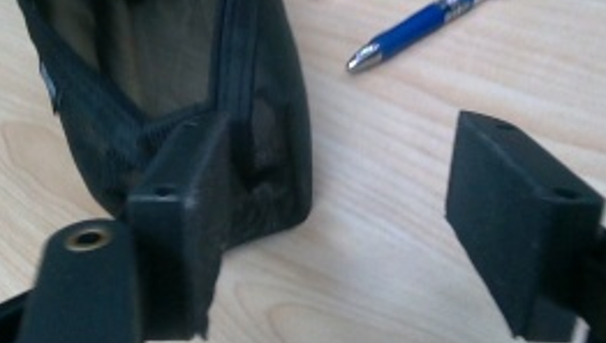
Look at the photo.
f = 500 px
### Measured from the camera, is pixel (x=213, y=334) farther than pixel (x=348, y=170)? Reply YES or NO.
NO

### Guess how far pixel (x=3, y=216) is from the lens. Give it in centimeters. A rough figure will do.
It's roughly 21cm from the lens.

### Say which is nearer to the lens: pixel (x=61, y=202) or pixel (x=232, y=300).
Pixel (x=232, y=300), I think.

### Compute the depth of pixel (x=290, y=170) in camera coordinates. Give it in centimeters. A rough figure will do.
Looks like 17cm.

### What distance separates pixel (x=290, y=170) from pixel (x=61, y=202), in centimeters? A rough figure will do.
My estimate is 11cm.

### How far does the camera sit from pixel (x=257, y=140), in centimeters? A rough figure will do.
Pixel (x=257, y=140) sits about 16cm away.

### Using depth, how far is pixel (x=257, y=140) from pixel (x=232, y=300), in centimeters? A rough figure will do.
That's roughly 6cm.

